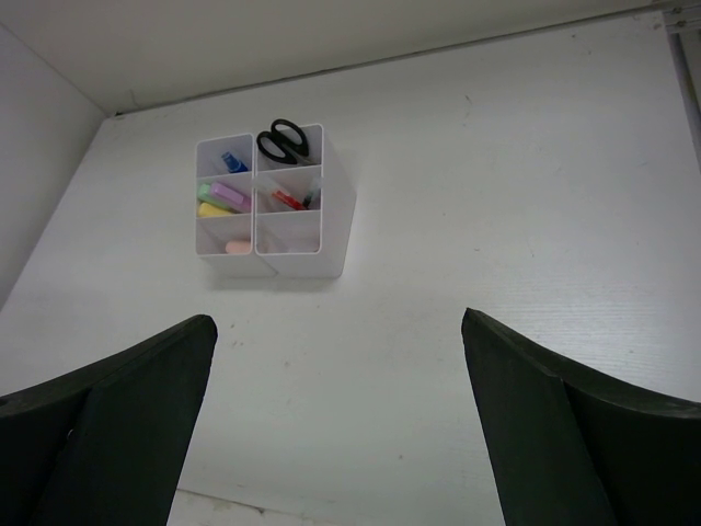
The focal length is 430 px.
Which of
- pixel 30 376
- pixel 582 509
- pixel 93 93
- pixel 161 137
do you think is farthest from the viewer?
pixel 93 93

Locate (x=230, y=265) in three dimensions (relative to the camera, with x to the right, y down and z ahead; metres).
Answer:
(-0.168, 0.000, 0.596)

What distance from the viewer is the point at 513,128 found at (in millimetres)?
590

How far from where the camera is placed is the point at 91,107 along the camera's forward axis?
1006 mm

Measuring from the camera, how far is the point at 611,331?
43.3cm

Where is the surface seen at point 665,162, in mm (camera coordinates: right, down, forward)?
(362, -120, 495)

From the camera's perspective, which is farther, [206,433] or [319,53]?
[319,53]

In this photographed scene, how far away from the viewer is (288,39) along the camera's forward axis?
76.9 centimetres

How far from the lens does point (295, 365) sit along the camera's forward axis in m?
0.54

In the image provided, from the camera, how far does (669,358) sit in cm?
40.6

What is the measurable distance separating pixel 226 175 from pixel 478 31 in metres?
0.47

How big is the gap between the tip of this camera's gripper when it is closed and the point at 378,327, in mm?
378

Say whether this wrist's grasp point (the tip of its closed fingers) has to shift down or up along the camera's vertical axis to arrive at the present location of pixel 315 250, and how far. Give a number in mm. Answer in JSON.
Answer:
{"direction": "up", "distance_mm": 41}

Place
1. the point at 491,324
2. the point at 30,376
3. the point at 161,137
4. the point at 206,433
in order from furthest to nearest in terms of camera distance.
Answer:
the point at 161,137 → the point at 30,376 → the point at 206,433 → the point at 491,324

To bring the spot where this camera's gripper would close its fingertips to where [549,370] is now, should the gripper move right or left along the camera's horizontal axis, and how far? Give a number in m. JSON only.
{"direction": "right", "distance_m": 0.047}

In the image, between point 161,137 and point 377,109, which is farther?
point 161,137

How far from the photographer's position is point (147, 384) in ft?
0.33

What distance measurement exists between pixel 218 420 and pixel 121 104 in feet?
2.68

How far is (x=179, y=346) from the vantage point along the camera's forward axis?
0.393 ft

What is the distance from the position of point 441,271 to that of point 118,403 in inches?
18.32

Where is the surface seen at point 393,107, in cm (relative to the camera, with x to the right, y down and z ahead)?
(6.6, -25.1, 68.7)

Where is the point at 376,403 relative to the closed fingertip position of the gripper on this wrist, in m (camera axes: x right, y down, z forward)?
(0.031, 0.134, 0.331)

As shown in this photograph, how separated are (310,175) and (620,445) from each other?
504mm

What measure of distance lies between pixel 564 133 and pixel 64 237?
34.96 inches

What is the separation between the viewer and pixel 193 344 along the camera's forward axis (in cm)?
13.0

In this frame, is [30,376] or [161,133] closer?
[30,376]

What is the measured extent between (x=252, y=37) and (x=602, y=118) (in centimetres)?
59.5
